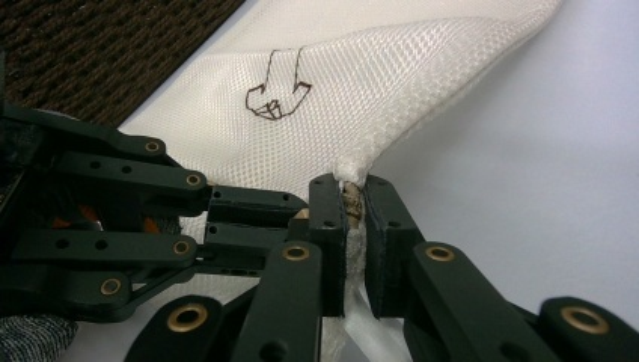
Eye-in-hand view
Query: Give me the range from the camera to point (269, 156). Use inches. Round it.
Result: 8
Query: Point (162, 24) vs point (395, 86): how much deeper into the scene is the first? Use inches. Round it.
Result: 5
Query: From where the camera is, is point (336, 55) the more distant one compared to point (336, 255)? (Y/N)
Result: Y.
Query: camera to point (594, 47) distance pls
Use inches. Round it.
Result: 7
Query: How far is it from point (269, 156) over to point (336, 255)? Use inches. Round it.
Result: 5
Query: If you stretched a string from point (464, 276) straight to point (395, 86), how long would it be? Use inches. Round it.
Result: 6
